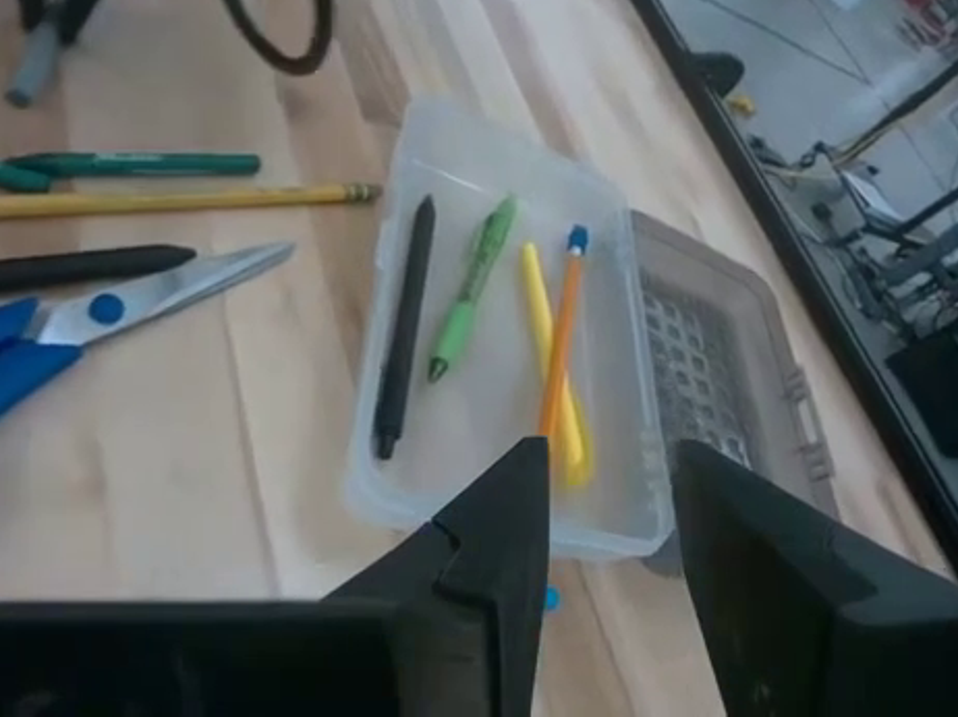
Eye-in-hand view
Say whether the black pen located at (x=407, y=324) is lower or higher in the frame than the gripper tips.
The black pen located at (x=407, y=324) is higher in the frame.
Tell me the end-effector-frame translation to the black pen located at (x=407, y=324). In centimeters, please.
Move the gripper 7.1 centimeters left, 3.6 centimeters down and 17.7 centimeters forward.
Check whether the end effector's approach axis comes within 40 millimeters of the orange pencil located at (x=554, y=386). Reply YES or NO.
NO
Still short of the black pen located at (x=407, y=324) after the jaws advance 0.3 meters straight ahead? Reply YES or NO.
NO
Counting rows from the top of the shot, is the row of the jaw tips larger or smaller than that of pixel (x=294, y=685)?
The row number is smaller for the jaw tips.
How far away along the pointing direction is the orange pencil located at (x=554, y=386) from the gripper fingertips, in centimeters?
About 18.5 centimeters along the axis.
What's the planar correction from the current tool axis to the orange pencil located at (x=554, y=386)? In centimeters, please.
Move 0.8 centimeters left and 6.8 centimeters down.
